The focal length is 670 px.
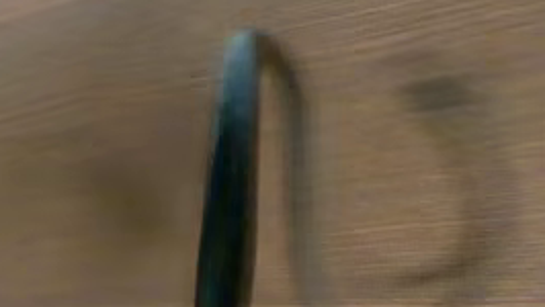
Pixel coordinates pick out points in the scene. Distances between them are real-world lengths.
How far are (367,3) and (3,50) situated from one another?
0.292m

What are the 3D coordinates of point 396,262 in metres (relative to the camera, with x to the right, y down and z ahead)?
(0.063, 0.057, 0.351)

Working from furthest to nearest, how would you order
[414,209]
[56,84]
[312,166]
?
[56,84] > [312,166] > [414,209]

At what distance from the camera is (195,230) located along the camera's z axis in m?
0.399

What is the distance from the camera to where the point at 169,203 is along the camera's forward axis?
0.412 metres

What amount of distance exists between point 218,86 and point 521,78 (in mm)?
178

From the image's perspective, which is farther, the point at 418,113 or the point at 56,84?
the point at 56,84

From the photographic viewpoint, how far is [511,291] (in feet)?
1.075

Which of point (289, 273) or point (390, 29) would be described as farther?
point (390, 29)

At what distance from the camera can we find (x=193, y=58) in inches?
17.33

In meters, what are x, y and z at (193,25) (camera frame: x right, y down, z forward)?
(-0.055, -0.087, 0.449)

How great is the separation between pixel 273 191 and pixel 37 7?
0.263 m

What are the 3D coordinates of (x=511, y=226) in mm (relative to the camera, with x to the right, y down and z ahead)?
(116, 36, 338)

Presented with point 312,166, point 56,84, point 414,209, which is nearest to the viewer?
point 414,209

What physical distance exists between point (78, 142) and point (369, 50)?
207 mm

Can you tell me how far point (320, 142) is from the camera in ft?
1.273

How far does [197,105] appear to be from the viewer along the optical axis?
428 mm

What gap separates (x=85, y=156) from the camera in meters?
0.448

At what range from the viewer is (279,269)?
373 mm

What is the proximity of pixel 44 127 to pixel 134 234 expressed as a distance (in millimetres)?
119

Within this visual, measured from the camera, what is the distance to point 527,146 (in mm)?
347

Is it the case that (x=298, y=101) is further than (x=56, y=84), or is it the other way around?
(x=56, y=84)

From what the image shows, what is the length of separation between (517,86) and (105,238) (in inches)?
10.19
